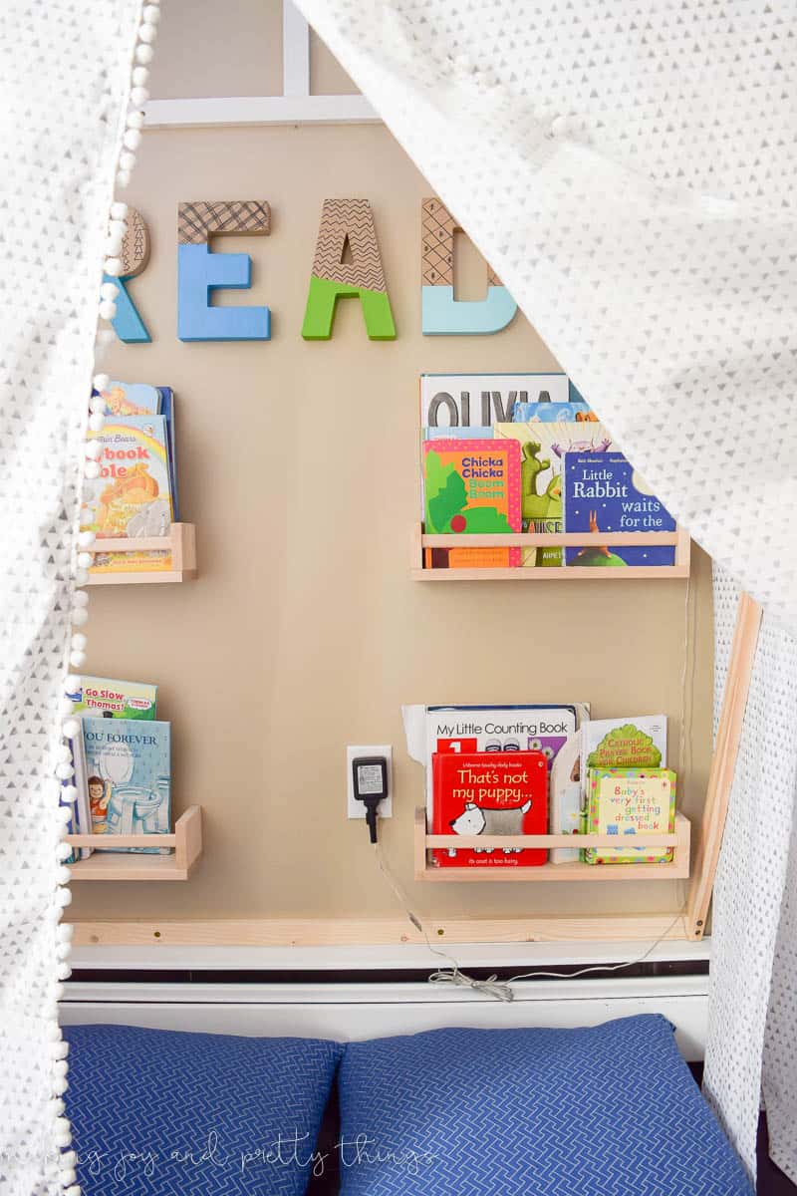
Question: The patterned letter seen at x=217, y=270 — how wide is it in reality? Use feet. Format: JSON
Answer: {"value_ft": 0.4}

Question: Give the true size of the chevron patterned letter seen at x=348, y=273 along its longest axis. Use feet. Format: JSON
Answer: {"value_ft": 0.7}

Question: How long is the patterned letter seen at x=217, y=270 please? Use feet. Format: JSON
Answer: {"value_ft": 0.7}

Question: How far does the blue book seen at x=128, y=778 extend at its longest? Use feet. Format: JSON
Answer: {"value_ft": 0.6}

